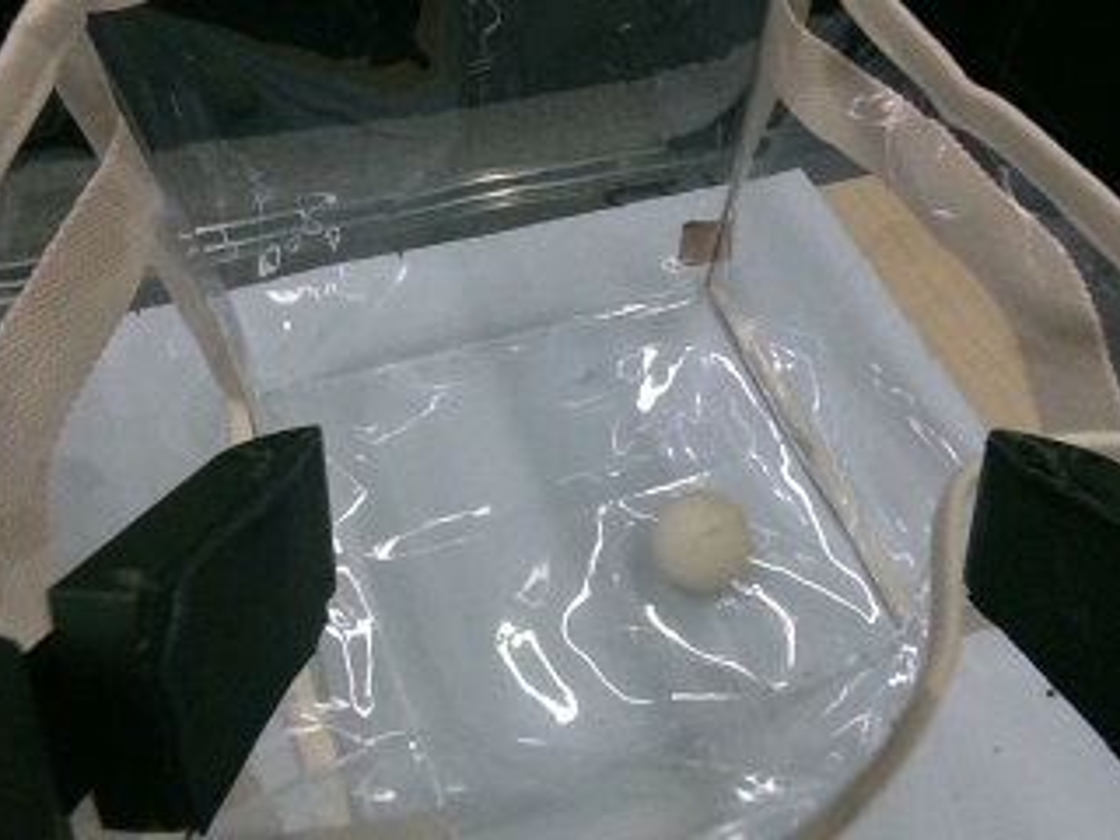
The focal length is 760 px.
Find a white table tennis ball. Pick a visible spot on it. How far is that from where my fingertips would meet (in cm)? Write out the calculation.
Where the fingertips would meet: pixel (646, 463), depth ≈ 11.2 cm
White table tennis ball: pixel (705, 544), depth ≈ 32.5 cm
Ahead = object depth - fingertip depth = 32.5 - 11.2 = 21.3 cm
Right of the fingertips ≈ 4.2 cm
Down from the fingertips ≈ 4.7 cm
Straight-line distance = √(ahead² + right² + down²) = √(21.3² + 4.2² + 4.7²) = 22.2 cm
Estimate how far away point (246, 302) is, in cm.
37.0
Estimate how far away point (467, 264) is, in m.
0.40
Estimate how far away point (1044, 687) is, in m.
0.31
